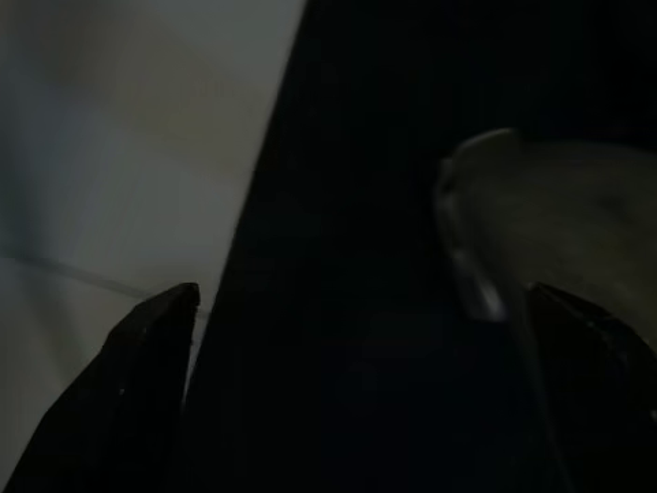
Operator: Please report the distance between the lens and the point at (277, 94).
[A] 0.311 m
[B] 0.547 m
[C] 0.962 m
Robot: [B] 0.547 m
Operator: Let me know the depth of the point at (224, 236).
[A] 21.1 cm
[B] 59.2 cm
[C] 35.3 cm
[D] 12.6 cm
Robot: [B] 59.2 cm
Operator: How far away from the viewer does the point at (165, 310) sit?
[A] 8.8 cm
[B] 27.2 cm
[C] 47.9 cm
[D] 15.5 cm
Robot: [A] 8.8 cm
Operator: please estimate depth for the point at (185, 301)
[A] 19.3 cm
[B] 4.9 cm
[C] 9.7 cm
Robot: [C] 9.7 cm
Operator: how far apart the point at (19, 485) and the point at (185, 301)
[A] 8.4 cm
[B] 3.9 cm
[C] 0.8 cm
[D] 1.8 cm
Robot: [B] 3.9 cm
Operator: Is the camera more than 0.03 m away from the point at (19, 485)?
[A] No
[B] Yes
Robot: [B] Yes
